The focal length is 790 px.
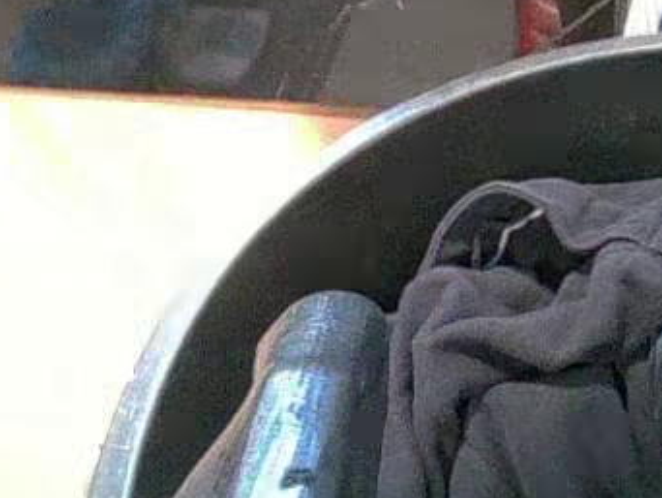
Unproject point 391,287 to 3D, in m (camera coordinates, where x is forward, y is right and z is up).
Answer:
(0.274, 0.022, -0.014)

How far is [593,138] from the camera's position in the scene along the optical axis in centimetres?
27.7

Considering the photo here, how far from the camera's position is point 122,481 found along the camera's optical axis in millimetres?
174

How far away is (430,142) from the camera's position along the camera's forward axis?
25.7cm

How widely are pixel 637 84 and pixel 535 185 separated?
75 mm

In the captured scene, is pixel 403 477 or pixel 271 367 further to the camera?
pixel 403 477

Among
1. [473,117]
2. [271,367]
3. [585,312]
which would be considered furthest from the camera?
[473,117]

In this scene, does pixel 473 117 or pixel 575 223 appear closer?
pixel 575 223

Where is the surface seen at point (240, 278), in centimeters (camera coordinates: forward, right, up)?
(22.4, -2.5, -0.8)

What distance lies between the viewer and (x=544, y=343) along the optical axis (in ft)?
0.656

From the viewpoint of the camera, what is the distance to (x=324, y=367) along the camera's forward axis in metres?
0.075

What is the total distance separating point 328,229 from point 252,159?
1.205 ft

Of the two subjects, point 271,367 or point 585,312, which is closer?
point 271,367

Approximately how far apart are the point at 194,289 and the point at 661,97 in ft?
0.577

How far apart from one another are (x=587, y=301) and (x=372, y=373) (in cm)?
13.5

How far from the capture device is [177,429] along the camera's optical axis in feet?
0.651

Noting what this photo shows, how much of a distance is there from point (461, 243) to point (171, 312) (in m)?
0.086

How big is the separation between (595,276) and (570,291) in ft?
0.035

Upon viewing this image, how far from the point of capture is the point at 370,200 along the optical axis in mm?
255

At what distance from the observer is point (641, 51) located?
0.261m

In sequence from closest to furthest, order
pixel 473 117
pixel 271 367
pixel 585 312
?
1. pixel 271 367
2. pixel 585 312
3. pixel 473 117

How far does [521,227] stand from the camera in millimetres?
221

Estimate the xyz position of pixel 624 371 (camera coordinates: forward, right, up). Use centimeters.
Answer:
(19.4, 7.6, -3.2)
